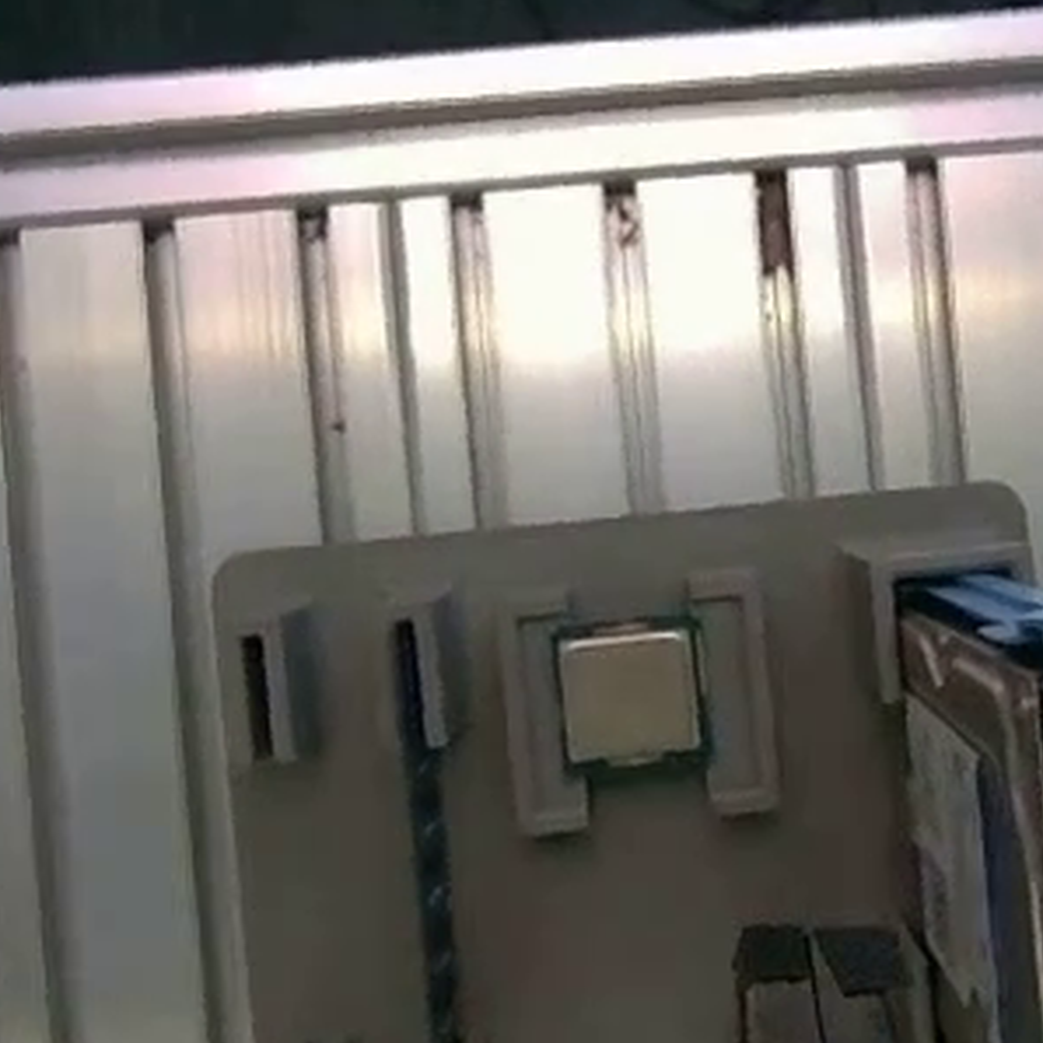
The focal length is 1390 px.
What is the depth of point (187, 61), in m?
1.202
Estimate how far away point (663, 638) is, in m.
0.341
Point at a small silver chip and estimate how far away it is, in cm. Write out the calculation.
Position in the image: (628, 677)
Opposite edges: (625, 627), (634, 763)
Apparent size = √((634 − 625)² + (763 − 627)²) = 136 px
Real size ≈ 3.3 cm
Depth = focal length × real size ÷ apparent size = 1390 × 3.3 ÷ 136 = 33.7 cm
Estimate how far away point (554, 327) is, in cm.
36.3
